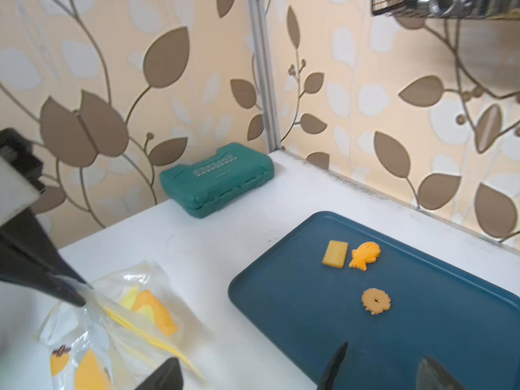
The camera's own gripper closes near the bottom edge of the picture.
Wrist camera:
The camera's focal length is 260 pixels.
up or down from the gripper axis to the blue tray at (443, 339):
down
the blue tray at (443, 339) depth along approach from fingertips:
185 mm
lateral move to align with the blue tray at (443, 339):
right by 190 mm
